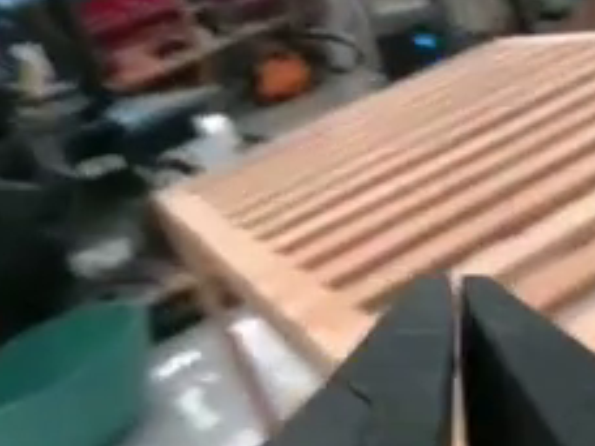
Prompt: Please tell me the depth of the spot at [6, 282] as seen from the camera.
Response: 0.771 metres

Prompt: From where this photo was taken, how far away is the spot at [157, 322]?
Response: 0.797 metres

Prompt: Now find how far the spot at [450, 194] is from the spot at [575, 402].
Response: 0.226 metres

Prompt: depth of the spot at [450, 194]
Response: 0.291 metres

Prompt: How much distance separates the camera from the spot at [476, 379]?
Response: 0.087 metres

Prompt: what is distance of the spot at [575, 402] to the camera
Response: 0.069 metres

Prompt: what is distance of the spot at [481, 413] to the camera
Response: 0.086 metres

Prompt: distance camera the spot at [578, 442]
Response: 0.063 metres

